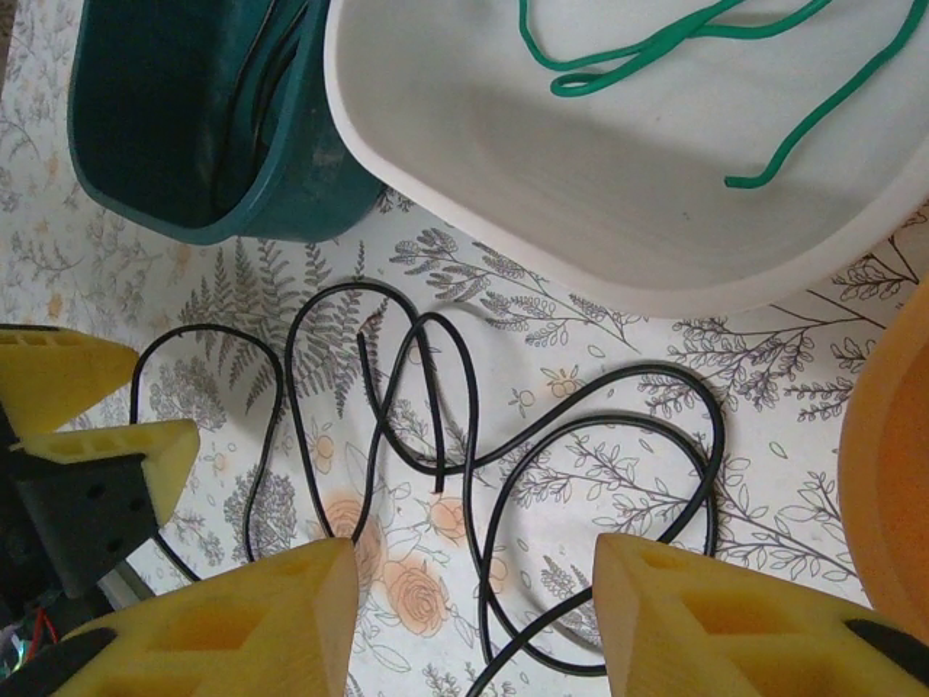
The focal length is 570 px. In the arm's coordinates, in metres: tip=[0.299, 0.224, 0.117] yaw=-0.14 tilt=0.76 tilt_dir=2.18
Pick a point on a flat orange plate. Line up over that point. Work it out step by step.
Flat orange plate: pixel (893, 481)
Spot straight below the gripper: (648, 481)
Offset right in the image ≈ 0.060 m
Offset up in the image ≈ 0.011 m
Image right, in the arm's axes = (cos(yaw), sin(yaw)) = (cos(-0.14), sin(-0.14)) = (0.990, -0.140)
Image up, in the arm's axes = (-sin(yaw), cos(yaw)) = (0.140, 0.990)
Move = offset right · image right + offset up · image up = 0.060 · (0.990, -0.140) + 0.011 · (0.140, 0.990) = (0.061, 0.002) m
Target = tip + move = (0.299, 0.224) + (0.061, 0.002) = (0.360, 0.226) m
Distance to move = √(0.061² + 0.002²) = 0.061 m
Already lined up (within 0.02 m)? 0.061 ≥ 0.02, so no
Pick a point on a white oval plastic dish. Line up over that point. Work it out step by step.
White oval plastic dish: pixel (581, 204)
Spot straight below the gripper: (648, 481)
Offset right in the image ≈ -0.016 m
Offset up in the image ≈ 0.092 m
Image right, in the arm's axes = (cos(yaw), sin(yaw)) = (cos(-0.14), sin(-0.14)) = (0.990, -0.140)
Image up, in the arm's axes = (-sin(yaw), cos(yaw)) = (0.140, 0.990)
Move = offset right · image right + offset up · image up = -0.016 · (0.990, -0.140) + 0.092 · (0.140, 0.990) = (-0.003, 0.093) m
Target = tip + move = (0.299, 0.224) + (-0.003, 0.093) = (0.296, 0.317) m
Distance to move = √((-0.003)² + 0.093²) = 0.093 m
Already lined up (within 0.02 m)? 0.093 ≥ 0.02, so no
